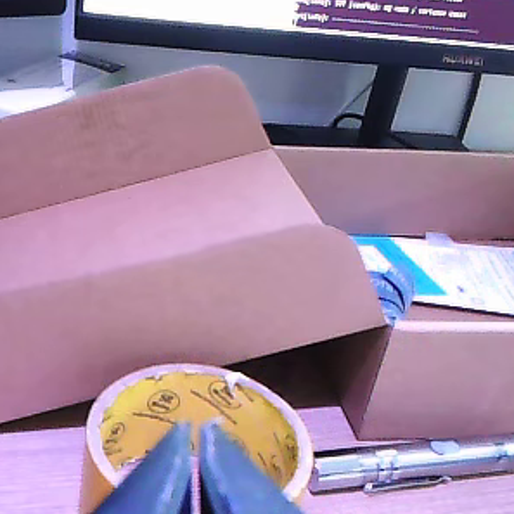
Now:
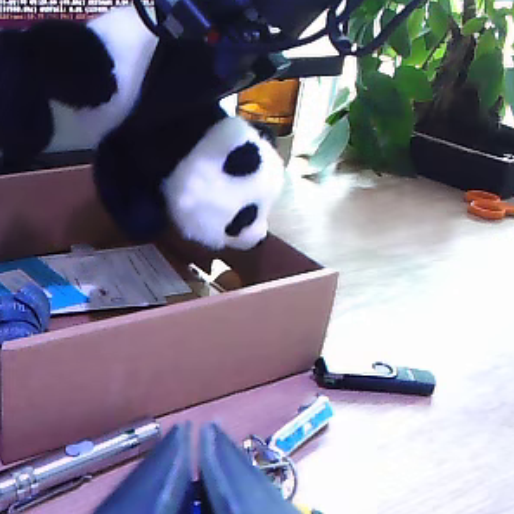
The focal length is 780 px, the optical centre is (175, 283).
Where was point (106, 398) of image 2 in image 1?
[476, 403]
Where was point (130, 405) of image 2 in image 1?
[497, 418]
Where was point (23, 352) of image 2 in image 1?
[412, 336]
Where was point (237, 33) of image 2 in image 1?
out of view
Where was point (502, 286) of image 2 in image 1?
out of view
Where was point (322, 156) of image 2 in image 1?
out of view
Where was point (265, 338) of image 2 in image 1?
out of view
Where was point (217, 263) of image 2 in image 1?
out of view
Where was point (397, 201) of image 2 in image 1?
out of view
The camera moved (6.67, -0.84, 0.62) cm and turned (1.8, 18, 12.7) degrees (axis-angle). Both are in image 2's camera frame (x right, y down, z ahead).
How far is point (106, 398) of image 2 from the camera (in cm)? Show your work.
Same point in image 1: (476, 403)
Lens distortion: small
With the camera's turn undone = (476, 403) rotated by (-1.8, -18, -12.7) degrees = (240, 380)
Parallax in x = 240 − 106 = 134 px
Pixels from centre = 240 − 175 = 65 px
Depth = (focal length × move right − pixels from centre × move ahead) / parallax = (780 × 6.67 − 65 × 0.62) / 134 = (5202.6 − 40.3) / 134 = 5162.3 / 134 = 38.5 cm
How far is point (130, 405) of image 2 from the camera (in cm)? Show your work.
Same point in image 1: (497, 418)
Lens distortion: small
With the camera's turn undone = (497, 418) rotated by (-1.8, -18, -12.7) degrees = (260, 389)
Parallax in x = 260 − 130 = 130 px
Pixels from centre = 260 − 175 = 85 px
Depth = (focal length × move right − pixels from centre × move ahead) / parallax = (780 × 6.67 − 85 × 0.62) / 130 = (5202.6 − 52.7) / 130 = 5149.9 / 130 = 39.6 cm
